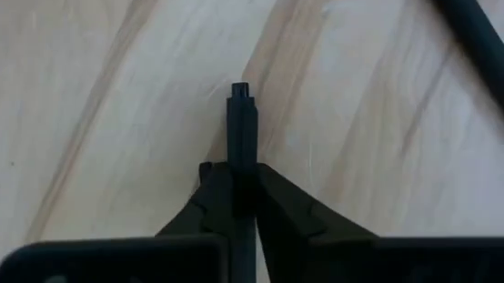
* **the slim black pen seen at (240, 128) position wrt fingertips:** left: 0.003 meters, up: 0.024 meters, back: 0.015 meters
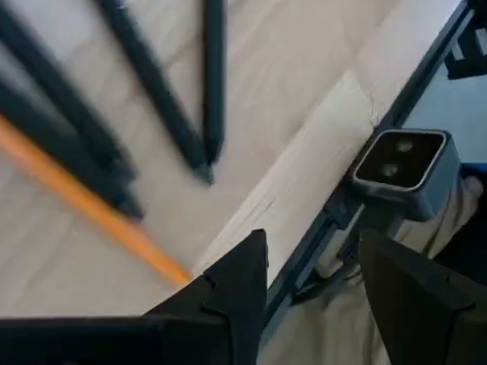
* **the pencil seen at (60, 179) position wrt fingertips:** left: 0.088 meters, up: 0.016 meters, forward: 0.014 meters
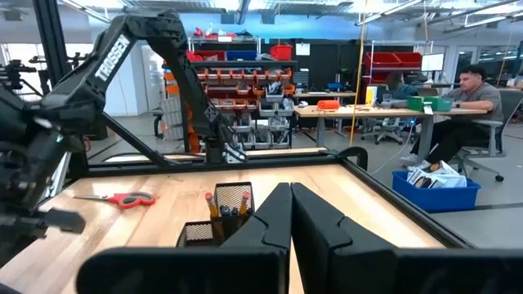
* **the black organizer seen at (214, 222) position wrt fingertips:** left: 0.066 meters, down: 0.132 meters, forward: 0.160 meters
